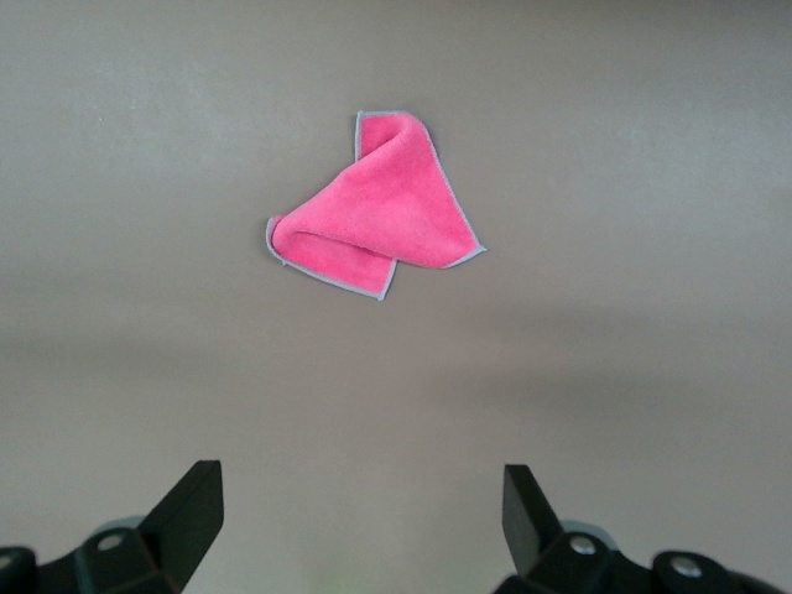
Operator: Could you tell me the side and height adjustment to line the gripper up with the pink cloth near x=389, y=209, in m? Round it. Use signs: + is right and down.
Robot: +0.00, -0.12
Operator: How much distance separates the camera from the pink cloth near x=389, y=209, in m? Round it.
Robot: 0.54
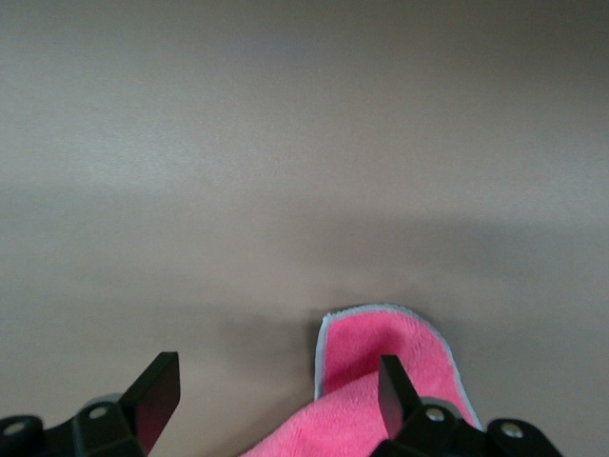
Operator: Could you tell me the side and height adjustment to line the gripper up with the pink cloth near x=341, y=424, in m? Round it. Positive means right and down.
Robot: +0.03, +0.06
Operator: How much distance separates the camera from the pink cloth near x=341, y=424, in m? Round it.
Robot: 0.22
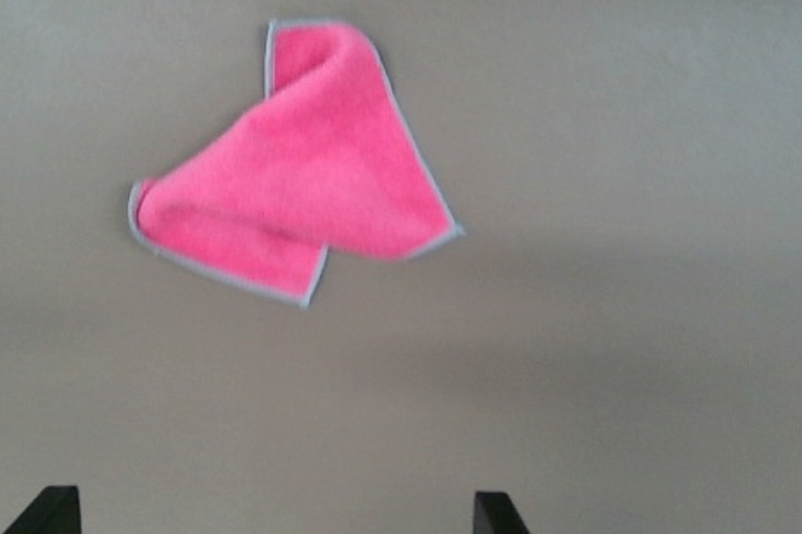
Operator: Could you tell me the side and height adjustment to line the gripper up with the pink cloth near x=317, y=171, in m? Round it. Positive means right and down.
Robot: +0.01, -0.09
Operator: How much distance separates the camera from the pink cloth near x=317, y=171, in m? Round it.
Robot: 0.49
